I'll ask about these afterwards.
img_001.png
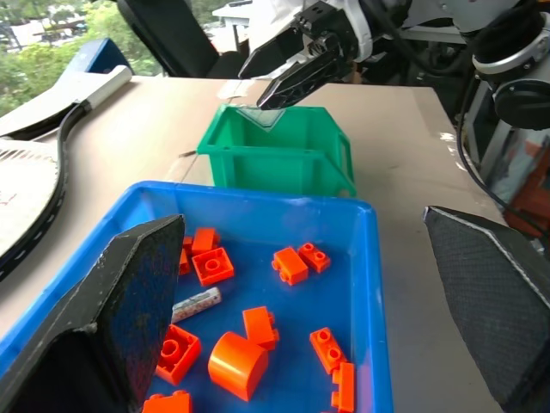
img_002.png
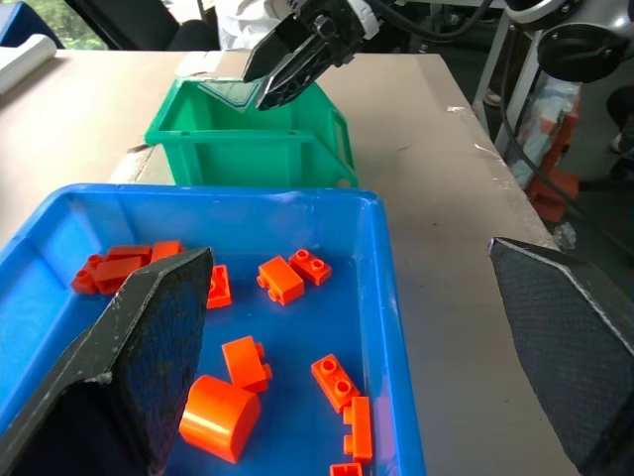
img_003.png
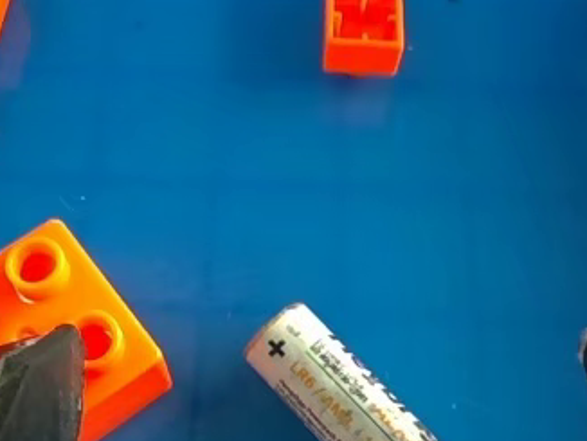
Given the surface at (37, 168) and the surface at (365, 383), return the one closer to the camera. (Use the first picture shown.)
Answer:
The surface at (365, 383).
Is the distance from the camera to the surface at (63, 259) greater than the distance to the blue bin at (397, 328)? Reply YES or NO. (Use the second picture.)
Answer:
YES.
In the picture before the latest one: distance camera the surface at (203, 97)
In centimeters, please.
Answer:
~36.5 cm.
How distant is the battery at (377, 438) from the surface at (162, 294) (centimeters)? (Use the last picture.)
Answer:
~5.0 cm.
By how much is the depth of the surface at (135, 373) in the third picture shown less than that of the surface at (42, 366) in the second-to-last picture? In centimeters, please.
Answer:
11.5 cm.
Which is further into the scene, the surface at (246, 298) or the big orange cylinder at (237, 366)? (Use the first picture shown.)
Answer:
The surface at (246, 298).
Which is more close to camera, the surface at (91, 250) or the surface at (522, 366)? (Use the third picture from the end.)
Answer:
The surface at (522, 366).
